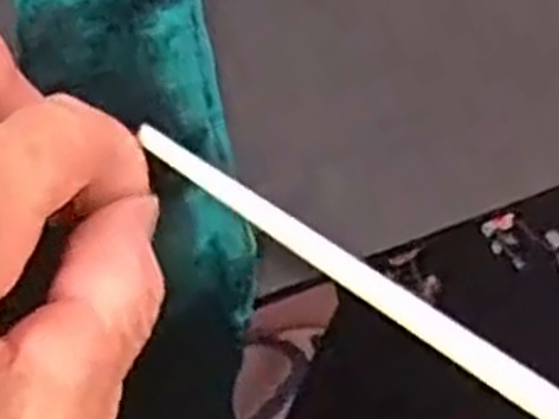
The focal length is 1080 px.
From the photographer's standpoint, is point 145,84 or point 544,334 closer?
point 145,84

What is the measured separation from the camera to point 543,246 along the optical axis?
483 mm

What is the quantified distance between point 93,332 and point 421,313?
0.077 meters

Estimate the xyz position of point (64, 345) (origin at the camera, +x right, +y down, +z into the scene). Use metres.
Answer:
(-0.038, 0.024, 0.187)

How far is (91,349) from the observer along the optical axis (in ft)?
0.622

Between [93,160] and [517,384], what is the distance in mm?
104

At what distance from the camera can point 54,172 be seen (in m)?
0.188

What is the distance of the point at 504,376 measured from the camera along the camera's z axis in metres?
0.237

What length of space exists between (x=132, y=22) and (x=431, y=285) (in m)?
0.272

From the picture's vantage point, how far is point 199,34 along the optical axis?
0.792 feet

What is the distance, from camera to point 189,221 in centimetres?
23.0

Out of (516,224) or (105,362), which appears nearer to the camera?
(105,362)

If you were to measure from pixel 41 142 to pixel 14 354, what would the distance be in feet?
0.123

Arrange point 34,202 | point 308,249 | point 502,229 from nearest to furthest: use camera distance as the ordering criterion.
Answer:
point 34,202 → point 308,249 → point 502,229

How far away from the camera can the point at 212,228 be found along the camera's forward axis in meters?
0.231

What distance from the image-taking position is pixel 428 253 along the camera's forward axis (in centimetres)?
50.0

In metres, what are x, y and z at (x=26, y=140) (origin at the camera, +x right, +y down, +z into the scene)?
(-0.044, -0.012, 0.186)

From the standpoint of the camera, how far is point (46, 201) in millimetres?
185

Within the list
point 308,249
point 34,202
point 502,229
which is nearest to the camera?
point 34,202

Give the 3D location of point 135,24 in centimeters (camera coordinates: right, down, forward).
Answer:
(-3.2, -4.1, 23.6)

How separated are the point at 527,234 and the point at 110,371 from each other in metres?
0.324

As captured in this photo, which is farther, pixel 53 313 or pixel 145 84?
pixel 145 84

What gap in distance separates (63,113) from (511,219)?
325mm
